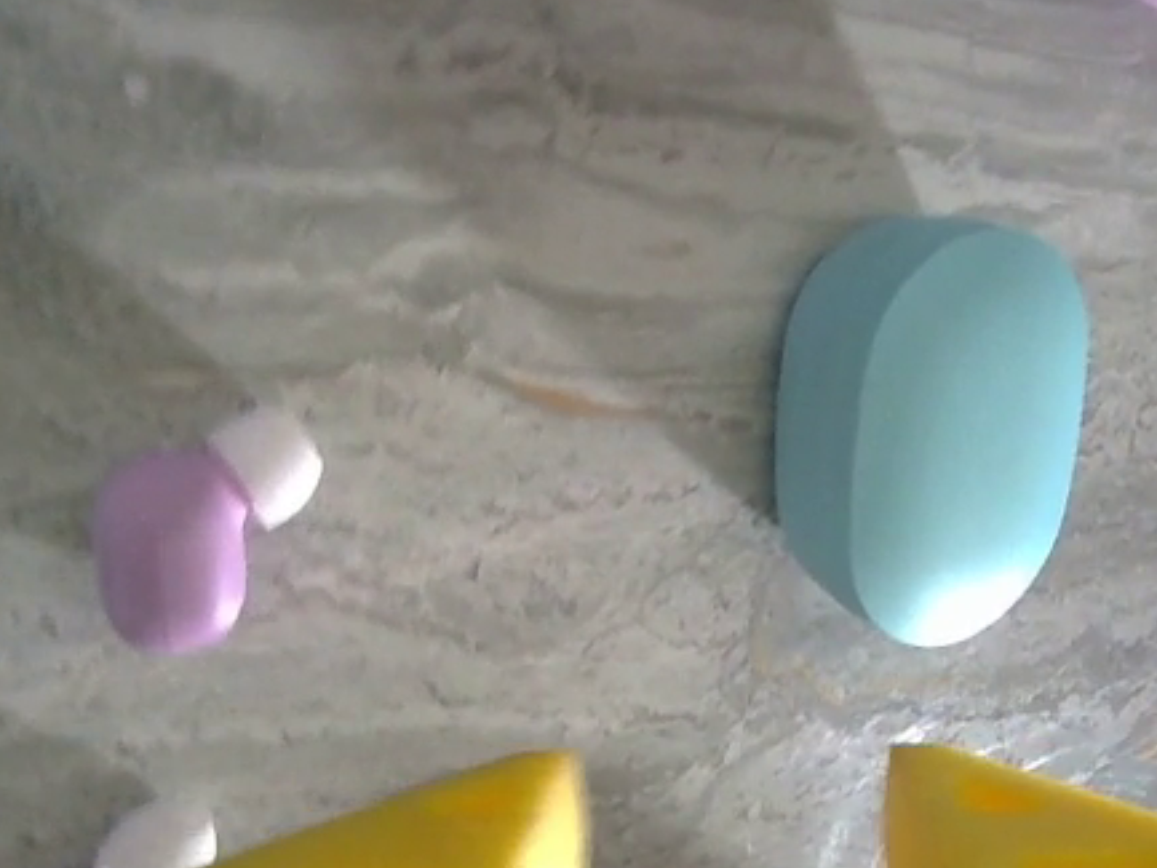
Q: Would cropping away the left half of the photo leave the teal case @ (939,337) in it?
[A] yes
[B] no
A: A
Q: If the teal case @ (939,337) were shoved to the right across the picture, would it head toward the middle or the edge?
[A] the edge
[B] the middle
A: A
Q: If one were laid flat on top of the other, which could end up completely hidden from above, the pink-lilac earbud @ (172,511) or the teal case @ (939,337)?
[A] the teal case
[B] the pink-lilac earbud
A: B
